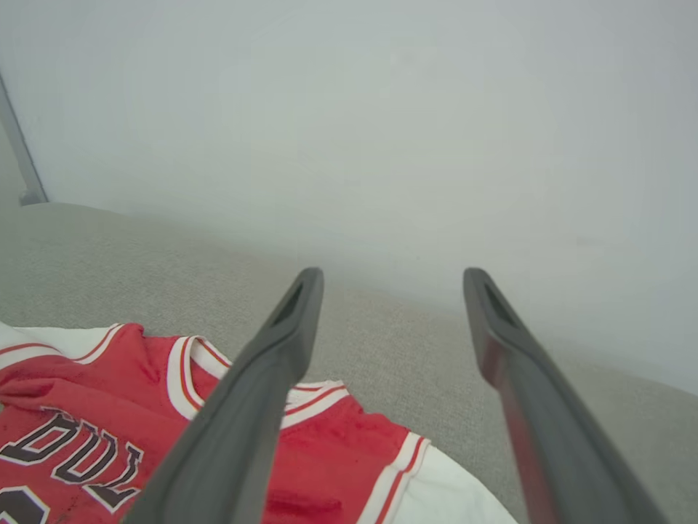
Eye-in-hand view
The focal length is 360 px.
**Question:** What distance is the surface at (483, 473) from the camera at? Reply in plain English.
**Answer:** From where the picture was taken, the surface at (483, 473) is about 10.0 in away.

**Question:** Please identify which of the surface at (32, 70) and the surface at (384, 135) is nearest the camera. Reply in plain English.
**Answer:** Checking the surface at (32, 70) against the surface at (384, 135), the one with less depth is the surface at (384, 135).

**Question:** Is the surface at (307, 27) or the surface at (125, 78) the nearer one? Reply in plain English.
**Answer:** Of the surface at (307, 27) and the surface at (125, 78), the shallower in depth is the surface at (307, 27).

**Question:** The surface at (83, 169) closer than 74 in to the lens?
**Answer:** yes

